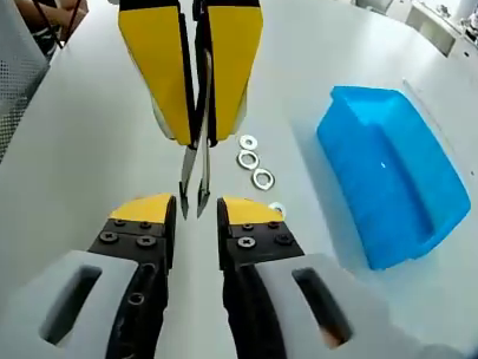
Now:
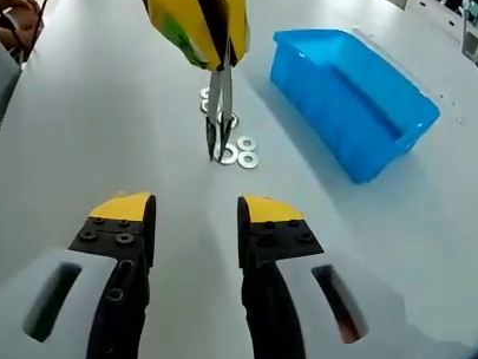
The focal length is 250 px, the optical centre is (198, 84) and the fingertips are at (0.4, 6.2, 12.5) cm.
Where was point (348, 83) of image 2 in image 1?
[393, 154]
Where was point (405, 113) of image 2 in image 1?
[437, 196]
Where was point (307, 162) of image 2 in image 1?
[330, 234]
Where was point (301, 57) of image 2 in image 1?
[352, 117]
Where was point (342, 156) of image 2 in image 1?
[368, 242]
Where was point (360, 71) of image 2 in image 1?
[406, 139]
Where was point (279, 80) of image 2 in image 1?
[325, 140]
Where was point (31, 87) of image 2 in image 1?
[57, 86]
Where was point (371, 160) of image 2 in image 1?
[394, 250]
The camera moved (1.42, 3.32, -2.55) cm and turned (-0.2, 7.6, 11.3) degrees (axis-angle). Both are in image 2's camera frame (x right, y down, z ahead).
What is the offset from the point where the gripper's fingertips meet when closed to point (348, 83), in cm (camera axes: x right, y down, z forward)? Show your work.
Match in image 1: (393, 154)
Lens distortion: too large to triangulate
Depth ≈ 26.8 cm
Right of the camera ≈ 18.5 cm
Down from the camera ≈ -0.2 cm
From the fingertips = (right, down, depth) - fingertips = (18.5, -0.2, 26.8) - (0.4, 6.2, 12.5) = (18.1, -6.4, 14.3) cm
Between the fingers? no
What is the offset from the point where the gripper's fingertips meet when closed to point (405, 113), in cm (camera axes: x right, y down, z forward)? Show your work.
Match in image 1: (437, 196)
Lens distortion: too large to triangulate
Depth ≈ 19.7 cm
Right of the camera ≈ 22.0 cm
Down from the camera ≈ 3.1 cm
From the fingertips = (right, down, depth) - fingertips = (22.0, 3.1, 19.7) - (0.4, 6.2, 12.5) = (21.6, -3.1, 7.2) cm
Between the fingers? no
